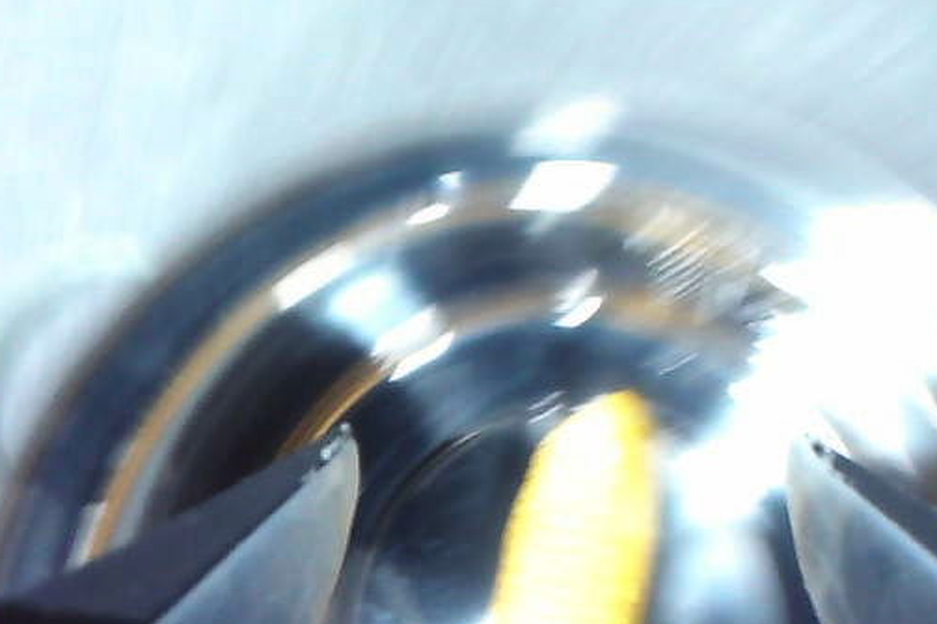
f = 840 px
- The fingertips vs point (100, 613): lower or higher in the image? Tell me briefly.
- In the image, the fingertips appear higher than point (100, 613).
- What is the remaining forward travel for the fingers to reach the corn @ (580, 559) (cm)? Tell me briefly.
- It's 10.1 cm.
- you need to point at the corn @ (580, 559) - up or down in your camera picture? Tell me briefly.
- Nudge it down.
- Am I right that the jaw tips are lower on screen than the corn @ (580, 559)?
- No.
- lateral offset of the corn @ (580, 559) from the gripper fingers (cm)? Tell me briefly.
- Should be 0.2 cm to the left.
